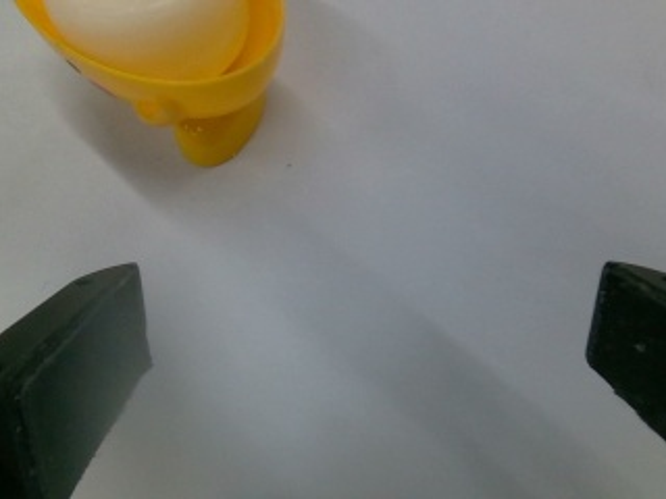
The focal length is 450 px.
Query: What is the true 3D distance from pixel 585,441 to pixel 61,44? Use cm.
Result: around 20.0 cm
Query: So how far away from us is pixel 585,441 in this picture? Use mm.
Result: around 135 mm
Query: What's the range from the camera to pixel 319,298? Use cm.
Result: around 15.9 cm
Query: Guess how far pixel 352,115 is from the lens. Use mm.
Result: around 188 mm
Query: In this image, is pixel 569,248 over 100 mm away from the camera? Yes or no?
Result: yes
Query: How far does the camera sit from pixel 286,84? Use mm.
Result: around 197 mm
